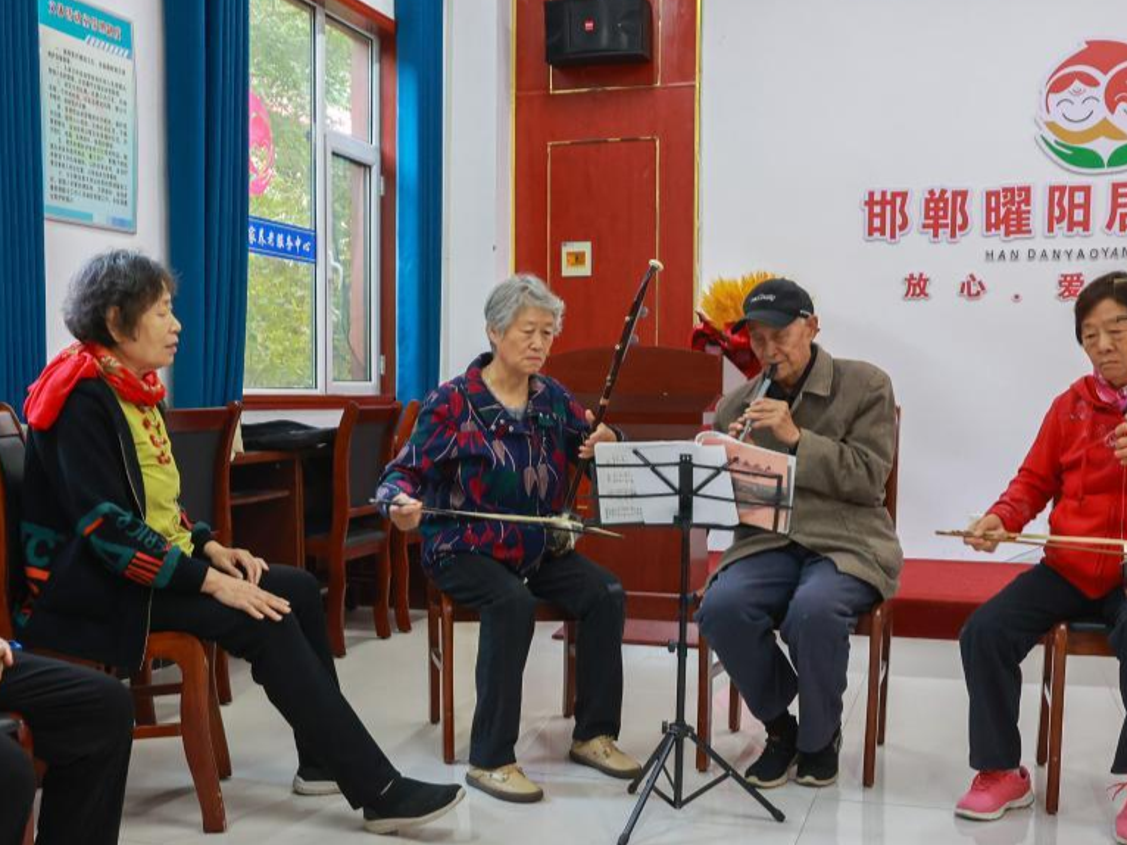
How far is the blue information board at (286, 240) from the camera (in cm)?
530.1
